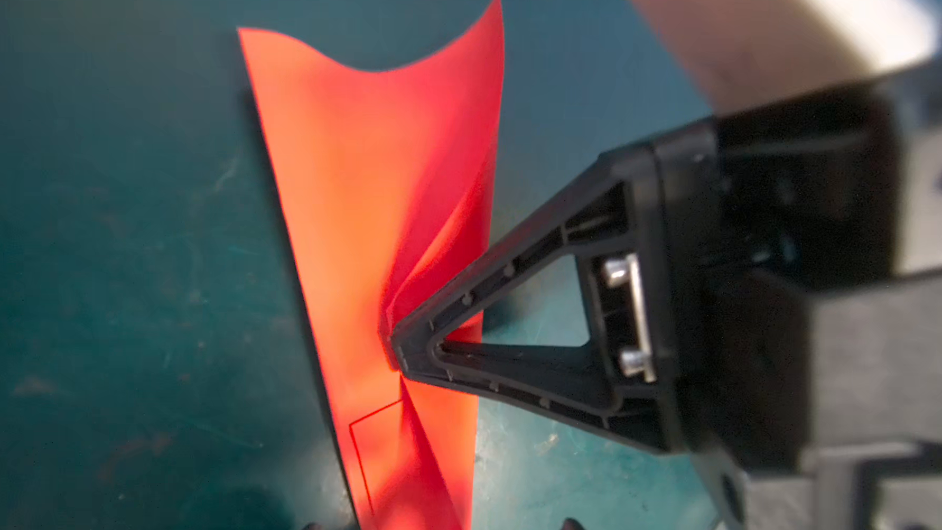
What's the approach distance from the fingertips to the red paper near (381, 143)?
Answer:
71 millimeters
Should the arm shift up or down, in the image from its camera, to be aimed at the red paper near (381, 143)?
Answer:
Up
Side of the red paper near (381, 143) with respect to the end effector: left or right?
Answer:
Left
